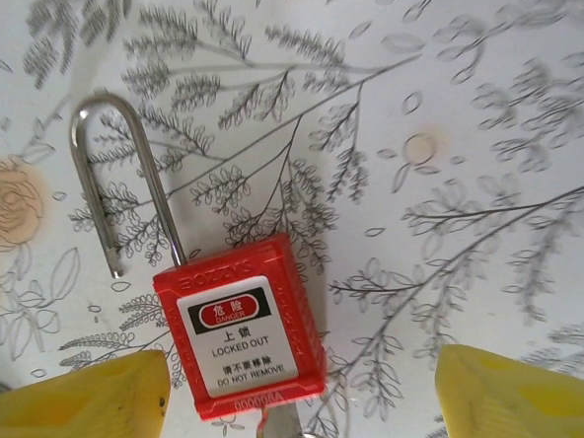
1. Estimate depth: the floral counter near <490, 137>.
11.2 centimetres.
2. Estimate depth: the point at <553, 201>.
11.2 centimetres.
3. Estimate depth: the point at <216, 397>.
10.9 centimetres.
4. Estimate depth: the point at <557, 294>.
11.4 centimetres.
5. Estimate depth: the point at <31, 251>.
13.3 centimetres.
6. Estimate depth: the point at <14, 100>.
12.8 centimetres.
